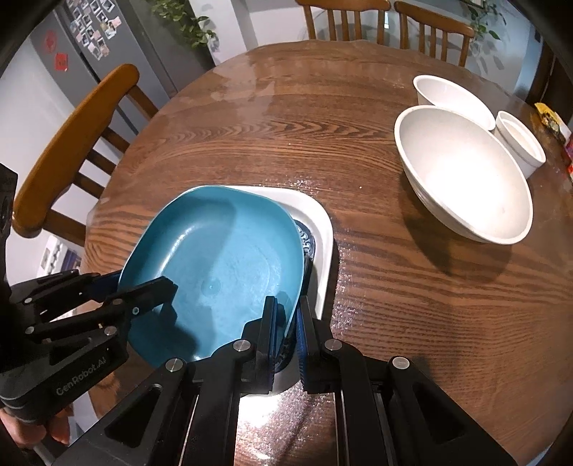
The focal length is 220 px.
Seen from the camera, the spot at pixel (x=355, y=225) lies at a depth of 169 mm.
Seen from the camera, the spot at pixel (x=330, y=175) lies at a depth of 192 mm.
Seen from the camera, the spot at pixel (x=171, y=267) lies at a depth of 153 mm.
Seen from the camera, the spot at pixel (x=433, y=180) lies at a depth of 165 mm.
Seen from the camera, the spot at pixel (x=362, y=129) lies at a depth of 211 mm.
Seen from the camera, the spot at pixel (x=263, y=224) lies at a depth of 143 mm.
